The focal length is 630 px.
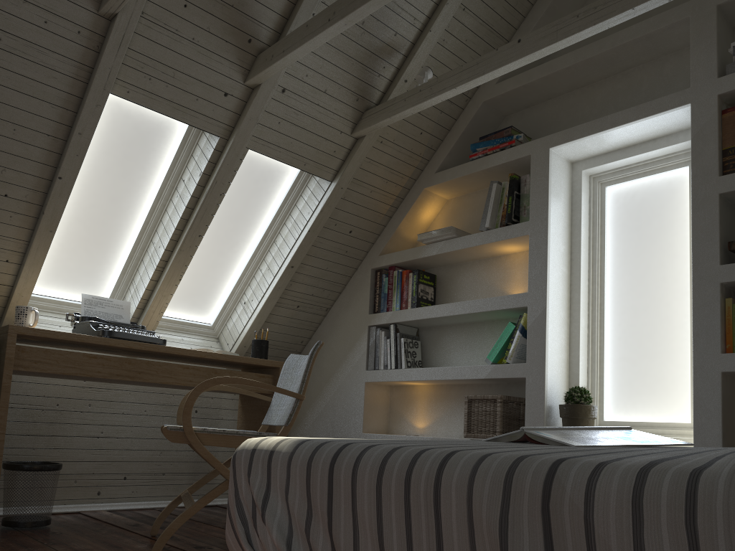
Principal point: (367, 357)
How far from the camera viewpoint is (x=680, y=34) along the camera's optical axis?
2.57 metres

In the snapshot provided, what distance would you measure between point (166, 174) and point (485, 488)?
2.73m

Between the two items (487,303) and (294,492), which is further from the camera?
(487,303)

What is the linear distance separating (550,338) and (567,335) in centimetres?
15

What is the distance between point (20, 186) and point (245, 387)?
4.36 feet

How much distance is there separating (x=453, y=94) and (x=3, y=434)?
2246 millimetres

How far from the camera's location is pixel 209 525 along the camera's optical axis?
2.89m

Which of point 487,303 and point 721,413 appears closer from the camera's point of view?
point 721,413

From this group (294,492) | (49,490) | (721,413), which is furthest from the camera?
(49,490)

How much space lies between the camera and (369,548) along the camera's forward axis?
767 millimetres

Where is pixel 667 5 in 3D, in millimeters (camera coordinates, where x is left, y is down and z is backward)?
(-1299, -1528, -2737)

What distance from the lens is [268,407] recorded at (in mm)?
3358

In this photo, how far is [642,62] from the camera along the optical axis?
2.77 meters

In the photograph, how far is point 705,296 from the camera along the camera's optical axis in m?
2.29

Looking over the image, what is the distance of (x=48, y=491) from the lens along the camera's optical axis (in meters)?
2.61

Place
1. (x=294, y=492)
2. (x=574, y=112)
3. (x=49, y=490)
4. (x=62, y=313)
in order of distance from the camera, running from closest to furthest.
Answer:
(x=294, y=492) < (x=49, y=490) < (x=574, y=112) < (x=62, y=313)

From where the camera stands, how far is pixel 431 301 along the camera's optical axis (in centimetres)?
345

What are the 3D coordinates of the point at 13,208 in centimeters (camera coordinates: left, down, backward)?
(143, -60, -256)

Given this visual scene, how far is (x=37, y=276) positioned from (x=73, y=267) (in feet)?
1.29

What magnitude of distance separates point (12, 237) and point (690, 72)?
9.18ft

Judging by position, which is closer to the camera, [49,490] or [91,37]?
[91,37]

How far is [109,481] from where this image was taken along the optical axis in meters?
3.22

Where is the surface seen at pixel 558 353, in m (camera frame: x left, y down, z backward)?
(-0.85, -0.02, -2.81)
